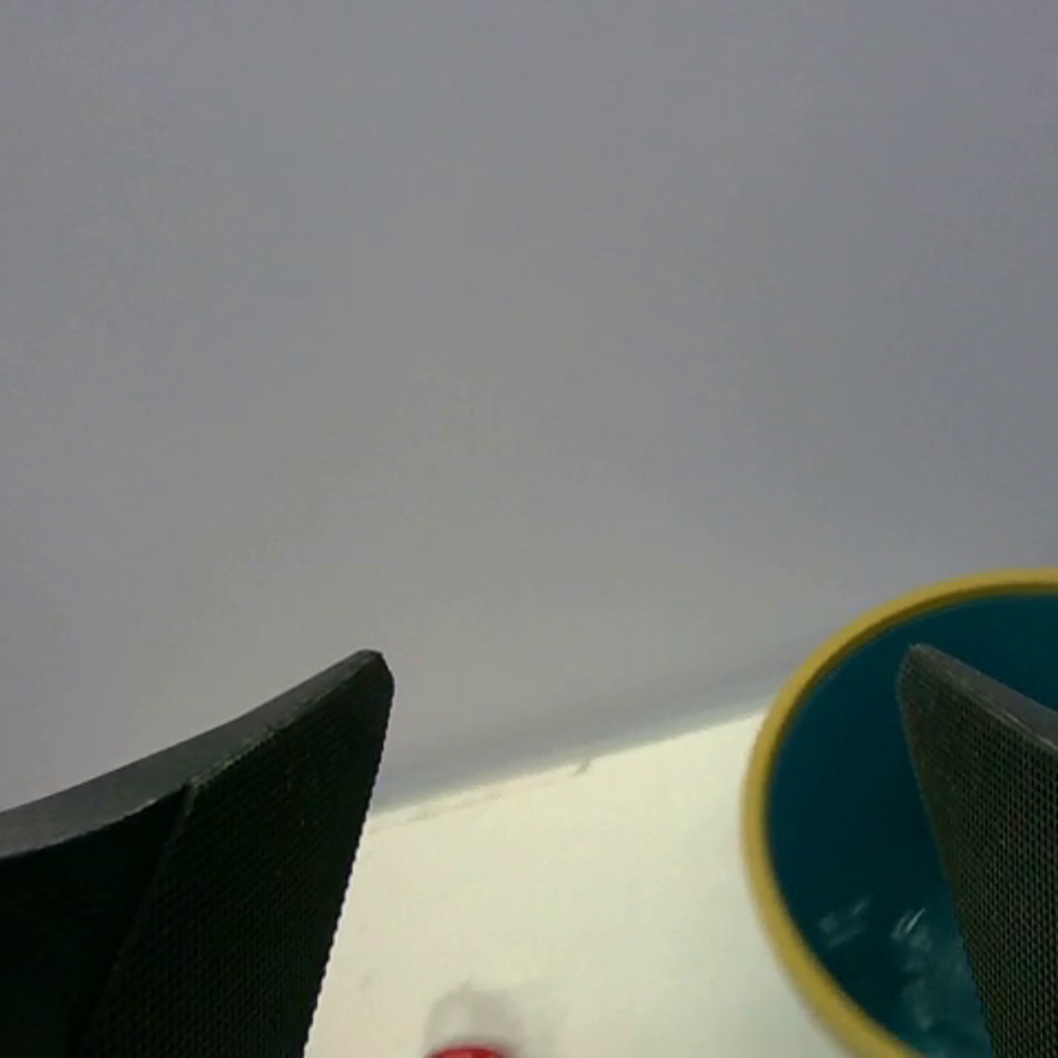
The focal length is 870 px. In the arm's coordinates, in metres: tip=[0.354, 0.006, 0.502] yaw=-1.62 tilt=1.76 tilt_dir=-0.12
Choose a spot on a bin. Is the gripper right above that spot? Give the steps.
Bin: at (759, 818)
Spot straight below the gripper: below the picture
Gap right in the picture ≈ -0.022 m
Gap up in the picture ≈ 0.110 m
Picture right, in the arm's axes = (cos(yaw), sin(yaw)) = (cos(-1.62), sin(-1.62)) = (-0.049, -0.999)
Picture up, in the arm's axes = (-sin(yaw), cos(yaw)) = (0.999, -0.049)
Move = gap right × picture right + gap up × picture up = -0.022 × (-0.049, -0.999) + 0.110 × (0.999, -0.049) = (0.111, 0.017) m
New position = tip + move = (0.354, 0.006) + (0.111, 0.017) = (0.465, 0.023) m
Length of the move = √(0.111² + 0.017²) = 0.112 m
Lined up (within 0.02 m)? 0.112 ≥ 0.02, so no
